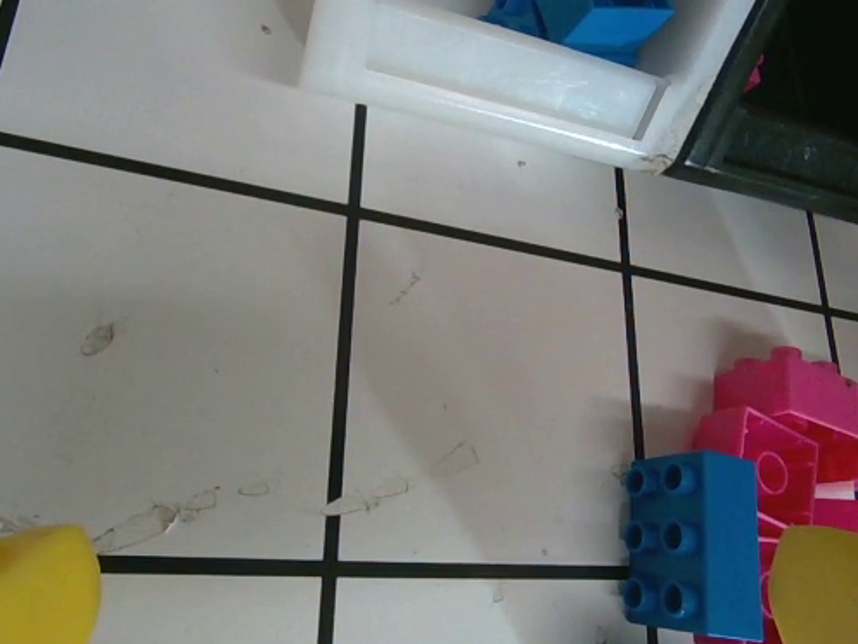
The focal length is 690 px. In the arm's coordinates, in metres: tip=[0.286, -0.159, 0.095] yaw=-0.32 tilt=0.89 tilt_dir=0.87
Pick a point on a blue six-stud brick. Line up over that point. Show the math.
Blue six-stud brick: at (694, 556)
Where the gripper would land: (283, 558)
Error right in the picture ≈ 0.105 m
Error up in the picture ≈ 0.000 m
Picture right, in the arm's axes = (cos(yaw), sin(yaw)) = (cos(-0.32), sin(-0.32)) = (0.949, -0.315)
Picture up, in the arm's axes = (-sin(yaw), cos(yaw)) = (0.315, 0.949)
Move = error right · picture right + error up · picture up = 0.105 · (0.949, -0.315) + 0.000 · (0.315, 0.949) = (0.100, -0.033) m
Goal = tip + move = (0.286, -0.159) + (0.100, -0.033) = (0.386, -0.192) m
Length of the move = √(0.100² + (-0.033)²) = 0.105 m
Lined up before the move (within 0.02 m)? 0.105 ≥ 0.02, so no
